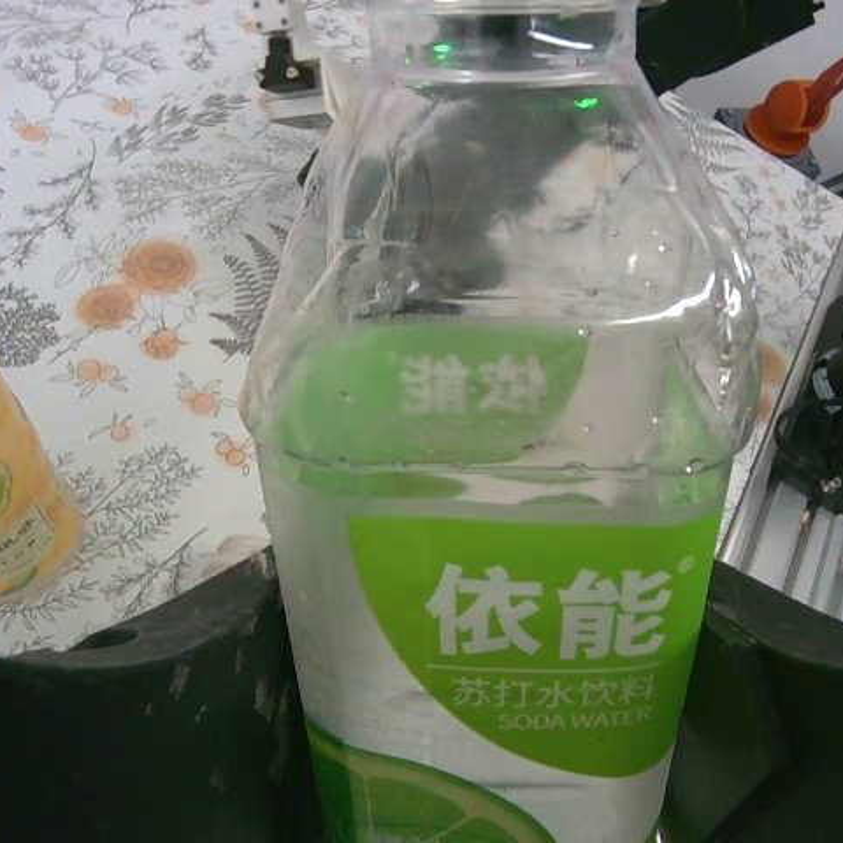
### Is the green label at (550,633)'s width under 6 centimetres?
Yep.

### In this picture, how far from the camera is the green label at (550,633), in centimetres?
7.3 centimetres.

